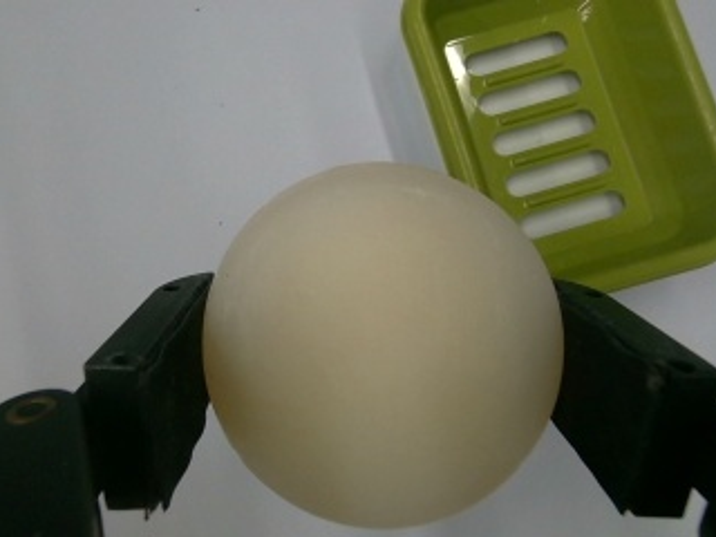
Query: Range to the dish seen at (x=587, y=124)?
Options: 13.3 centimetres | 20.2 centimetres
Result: 20.2 centimetres
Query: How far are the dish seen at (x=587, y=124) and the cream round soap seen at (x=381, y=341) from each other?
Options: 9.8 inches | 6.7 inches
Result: 6.7 inches
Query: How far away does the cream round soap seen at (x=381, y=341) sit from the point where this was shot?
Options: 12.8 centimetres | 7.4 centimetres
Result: 7.4 centimetres
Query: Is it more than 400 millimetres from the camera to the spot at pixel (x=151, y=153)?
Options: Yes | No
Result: No
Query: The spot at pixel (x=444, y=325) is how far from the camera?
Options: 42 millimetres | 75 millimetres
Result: 75 millimetres
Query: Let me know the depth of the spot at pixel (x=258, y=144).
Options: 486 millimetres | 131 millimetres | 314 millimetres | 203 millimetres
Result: 203 millimetres
